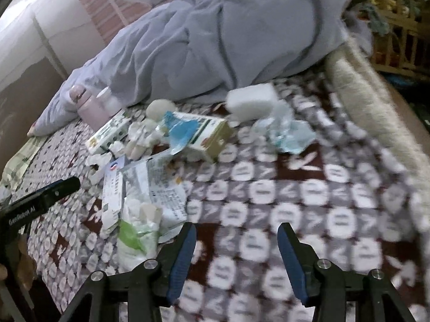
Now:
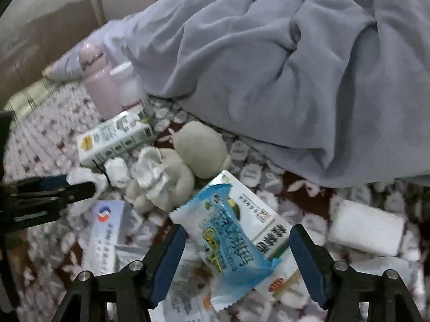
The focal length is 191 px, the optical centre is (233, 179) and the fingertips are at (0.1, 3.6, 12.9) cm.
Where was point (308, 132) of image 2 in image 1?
[211, 76]
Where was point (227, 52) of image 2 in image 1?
[158, 56]
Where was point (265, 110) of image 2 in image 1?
[186, 75]
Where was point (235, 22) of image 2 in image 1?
[158, 40]
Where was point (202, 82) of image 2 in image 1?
[153, 80]
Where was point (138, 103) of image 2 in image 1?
[120, 109]
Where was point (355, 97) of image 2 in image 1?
[224, 45]
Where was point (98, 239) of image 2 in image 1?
[112, 179]
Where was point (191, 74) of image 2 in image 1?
[146, 77]
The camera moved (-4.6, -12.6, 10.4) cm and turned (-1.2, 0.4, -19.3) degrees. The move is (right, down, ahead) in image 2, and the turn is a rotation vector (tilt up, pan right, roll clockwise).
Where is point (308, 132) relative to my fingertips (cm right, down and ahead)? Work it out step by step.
Same point in image 1: (211, 76)
Lens distortion: too large to triangulate
Depth ~ 15.4 cm
Right of the camera ~ 6.5 cm
Down from the camera ~ -4.1 cm
From the fingertips = (right, down, depth) - fingertips = (6.5, -4.1, 15.4) - (0.1, 3.6, 12.9) = (6.4, -7.7, 2.5) cm
Between the fingers? no
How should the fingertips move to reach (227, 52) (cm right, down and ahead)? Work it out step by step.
Same point in image 1: (158, 56)
Lens distortion: too large to triangulate
Depth ~ 14.5 cm
Right of the camera ~ -0.6 cm
Down from the camera ~ -11.6 cm
From the fingertips = (right, down, depth) - fingertips = (-0.6, -11.6, 14.5) - (0.1, 3.6, 12.9) = (-0.7, -15.2, 1.6) cm
Between the fingers? no
